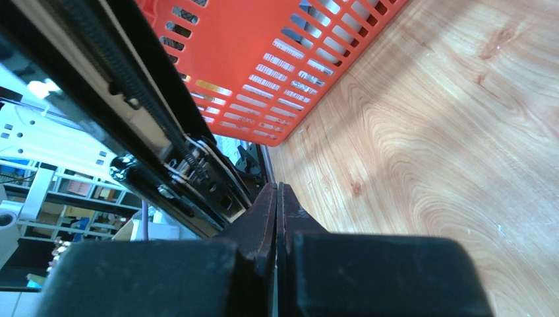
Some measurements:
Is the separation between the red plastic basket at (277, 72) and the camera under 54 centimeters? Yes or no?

yes

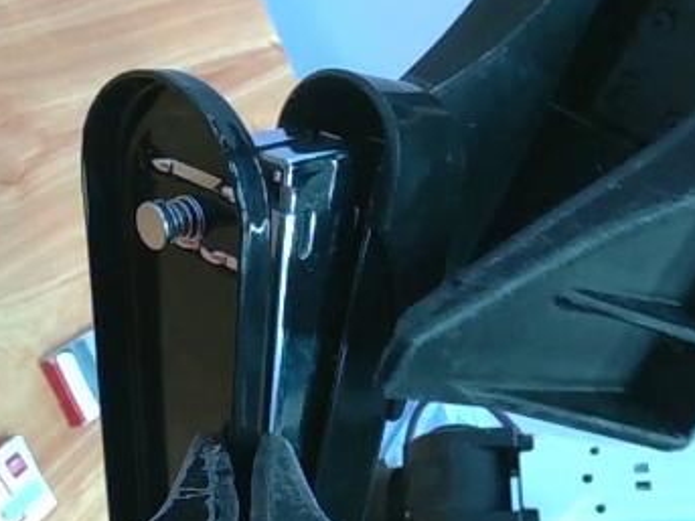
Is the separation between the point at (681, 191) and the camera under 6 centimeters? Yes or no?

no

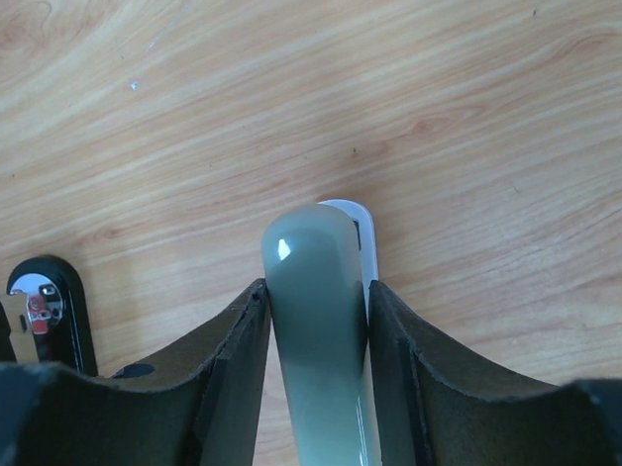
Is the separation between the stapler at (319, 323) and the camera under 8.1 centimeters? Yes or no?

no

